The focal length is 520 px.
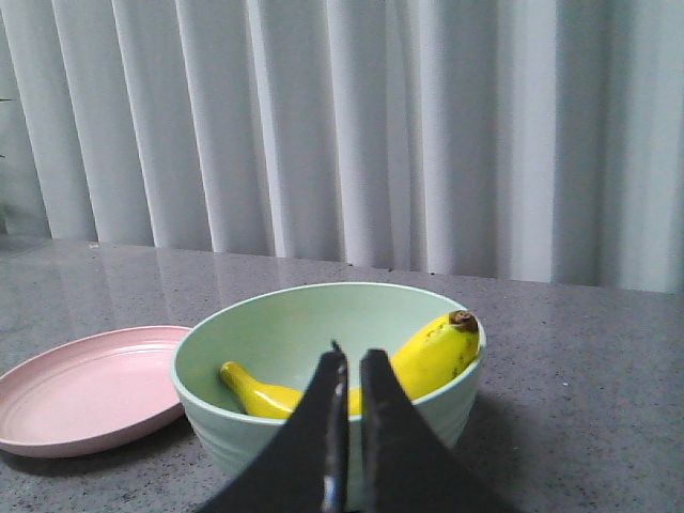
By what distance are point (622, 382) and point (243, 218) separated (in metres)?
0.64

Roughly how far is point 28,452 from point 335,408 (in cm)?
37.6

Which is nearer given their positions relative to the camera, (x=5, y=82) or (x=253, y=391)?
(x=253, y=391)

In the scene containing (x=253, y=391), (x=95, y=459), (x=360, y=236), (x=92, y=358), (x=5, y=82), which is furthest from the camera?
(x=5, y=82)

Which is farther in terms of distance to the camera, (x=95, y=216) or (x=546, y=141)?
(x=95, y=216)

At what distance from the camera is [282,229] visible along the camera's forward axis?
86.0 cm

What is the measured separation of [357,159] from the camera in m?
0.75

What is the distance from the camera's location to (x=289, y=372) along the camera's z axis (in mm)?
414

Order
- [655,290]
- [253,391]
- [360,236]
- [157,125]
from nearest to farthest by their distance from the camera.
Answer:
[253,391]
[655,290]
[360,236]
[157,125]

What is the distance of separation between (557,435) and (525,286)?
31.1cm

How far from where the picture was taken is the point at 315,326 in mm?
427

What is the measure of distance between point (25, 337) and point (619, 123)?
0.74 m

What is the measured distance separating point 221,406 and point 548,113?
497 mm

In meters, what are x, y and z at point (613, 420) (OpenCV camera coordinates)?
(0.195, 0.128, 0.385)

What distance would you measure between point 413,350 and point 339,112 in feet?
1.68

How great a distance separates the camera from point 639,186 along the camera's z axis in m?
0.62

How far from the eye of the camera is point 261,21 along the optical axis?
0.76 meters

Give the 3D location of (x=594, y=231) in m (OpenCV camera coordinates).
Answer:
(0.311, -0.018, 0.659)

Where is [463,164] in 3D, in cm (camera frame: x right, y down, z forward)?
(15.6, -10.8, 69.6)

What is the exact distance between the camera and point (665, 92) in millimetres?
579

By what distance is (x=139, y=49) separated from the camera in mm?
890

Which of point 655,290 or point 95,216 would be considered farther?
point 95,216

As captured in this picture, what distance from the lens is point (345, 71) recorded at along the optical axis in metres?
0.72
